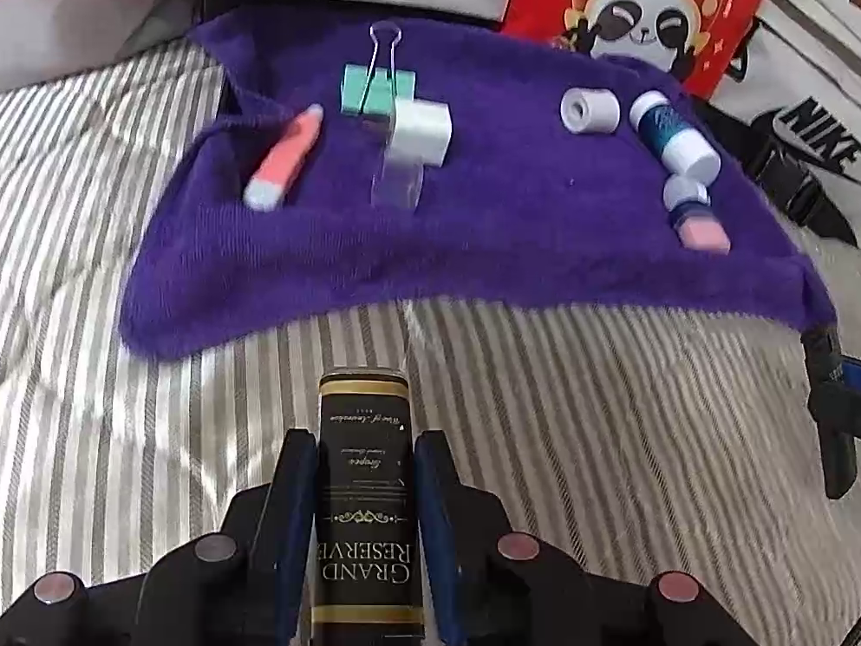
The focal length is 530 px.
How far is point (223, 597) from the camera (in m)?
0.07
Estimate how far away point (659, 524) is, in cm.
16.9
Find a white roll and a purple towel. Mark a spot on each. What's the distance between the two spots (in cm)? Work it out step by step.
White roll: pixel (422, 129), depth ≈ 24.9 cm
Purple towel: pixel (538, 199), depth ≈ 26.7 cm
Gap in the image plane ≈ 7.0 cm
Depth gap = 26.7 - 24.9 = 1.8 cm
Total distance = sqrt(gap in the image plane^2 + depth gap^2) = sqrt(7.0^2 + 1.8^2) = 7.2 cm
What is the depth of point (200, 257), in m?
0.17
